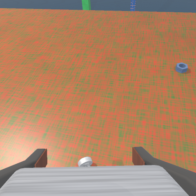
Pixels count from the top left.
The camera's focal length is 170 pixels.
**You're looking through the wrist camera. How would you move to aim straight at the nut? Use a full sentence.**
For a straight-on approach to the nut, shift the end effector 14.7 centimetres to the right and 9.0 centimetres up.

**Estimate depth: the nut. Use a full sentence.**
In camera coordinates, the nut has a depth of 27.8 centimetres.

